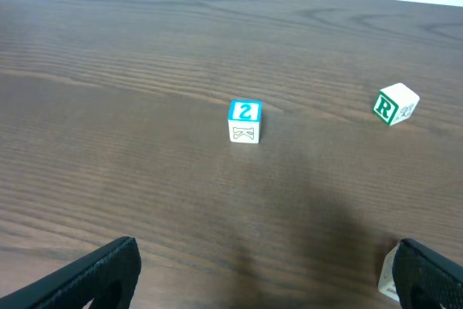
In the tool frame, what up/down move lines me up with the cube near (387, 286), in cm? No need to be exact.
The up/down move of the end effector in its own frame that lines it up with the cube near (387, 286) is 9 cm down.
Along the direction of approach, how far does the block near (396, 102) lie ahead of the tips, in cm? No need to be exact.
Ignoring sideways offset, the block near (396, 102) is ahead of the fingertips along the gripper's pointing direction by 21 cm.
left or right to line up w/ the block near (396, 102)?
To bring the tool in line with the block near (396, 102), nudge it right.
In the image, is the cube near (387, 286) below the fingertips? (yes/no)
Yes.
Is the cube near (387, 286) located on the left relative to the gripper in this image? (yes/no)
No
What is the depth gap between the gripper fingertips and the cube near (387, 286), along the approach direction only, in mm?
Moving straight along its axis, the tool tip reaches the level of the cube near (387, 286) after 60 mm.
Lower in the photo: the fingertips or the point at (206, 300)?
The point at (206, 300) is lower in the photo.
